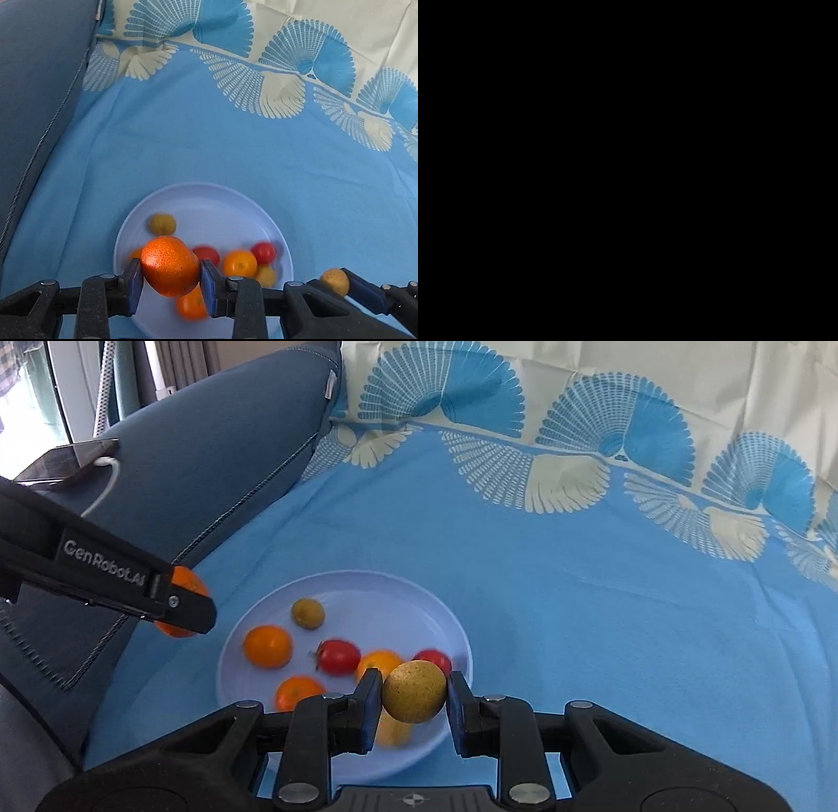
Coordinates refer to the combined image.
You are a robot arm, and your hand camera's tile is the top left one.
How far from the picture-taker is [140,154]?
0.350 m

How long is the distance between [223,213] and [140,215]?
3.93 inches

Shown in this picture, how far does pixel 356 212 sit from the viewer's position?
1.332ft

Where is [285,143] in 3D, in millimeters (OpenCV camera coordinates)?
(131, -46, 454)

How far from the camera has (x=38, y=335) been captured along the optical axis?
0.163 ft

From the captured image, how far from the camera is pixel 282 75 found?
21.61 inches

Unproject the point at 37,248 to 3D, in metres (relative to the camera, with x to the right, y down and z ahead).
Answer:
(-0.174, 0.078, 0.228)

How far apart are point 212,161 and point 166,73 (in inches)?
7.16

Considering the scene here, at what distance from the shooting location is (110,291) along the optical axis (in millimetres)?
90

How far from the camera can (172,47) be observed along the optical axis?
477 millimetres

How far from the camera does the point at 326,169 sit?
44.7 cm

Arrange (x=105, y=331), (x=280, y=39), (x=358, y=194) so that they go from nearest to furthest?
(x=105, y=331), (x=358, y=194), (x=280, y=39)

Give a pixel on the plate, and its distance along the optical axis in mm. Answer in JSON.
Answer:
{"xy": [275, 233], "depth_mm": 308}

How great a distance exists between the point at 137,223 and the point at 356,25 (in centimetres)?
65.1

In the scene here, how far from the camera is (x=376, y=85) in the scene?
60.8 centimetres

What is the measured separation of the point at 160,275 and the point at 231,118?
354 millimetres

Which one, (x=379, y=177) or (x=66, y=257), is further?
(x=379, y=177)
